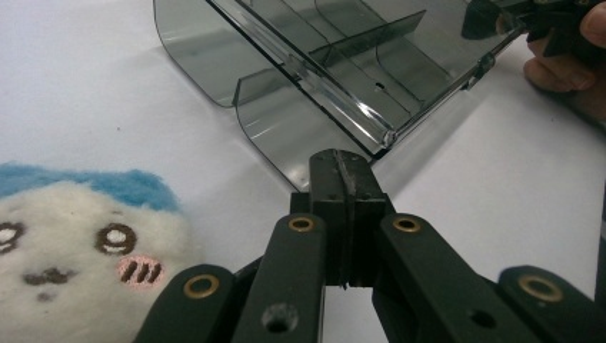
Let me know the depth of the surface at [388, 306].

72 mm

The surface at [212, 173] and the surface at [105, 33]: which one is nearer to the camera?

the surface at [212, 173]

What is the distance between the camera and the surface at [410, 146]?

180 mm

